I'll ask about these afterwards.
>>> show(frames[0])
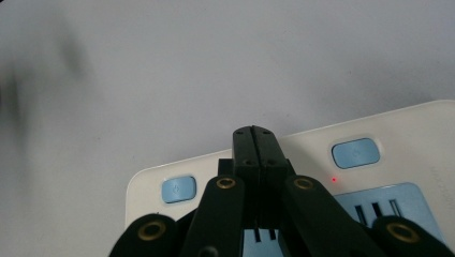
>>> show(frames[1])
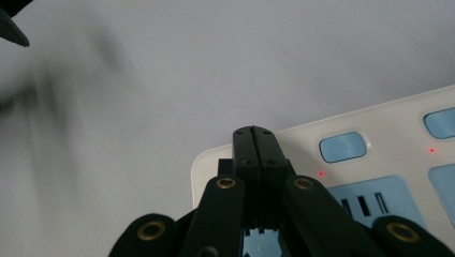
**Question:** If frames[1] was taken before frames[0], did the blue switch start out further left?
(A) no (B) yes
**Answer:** A

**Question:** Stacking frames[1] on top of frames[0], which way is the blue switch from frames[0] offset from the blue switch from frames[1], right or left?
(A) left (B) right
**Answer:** A

